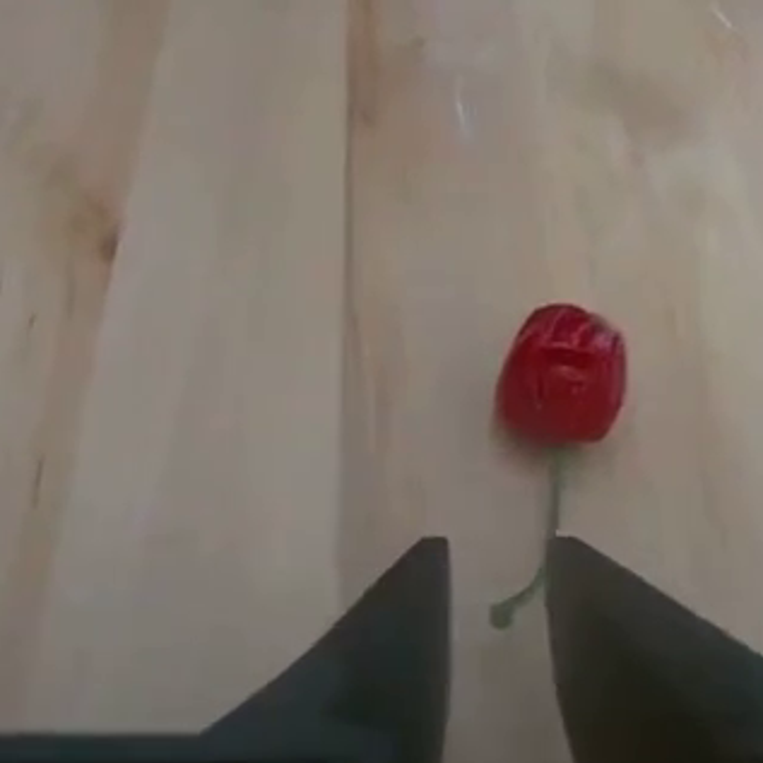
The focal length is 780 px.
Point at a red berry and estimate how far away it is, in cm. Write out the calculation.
Location: (566, 364)
Endpoints: (544, 441), (586, 313)
Apparent span = sqrt((586 - 544)^2 + (441 - 313)^2) = 135 px
Real span ≈ 2.3 cm
Distance from the camera = focal length * real span / apparent span = 780 * 2.3 / 135 = 13.3 cm
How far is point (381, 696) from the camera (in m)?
0.063
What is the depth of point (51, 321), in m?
0.148
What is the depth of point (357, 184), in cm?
17.3
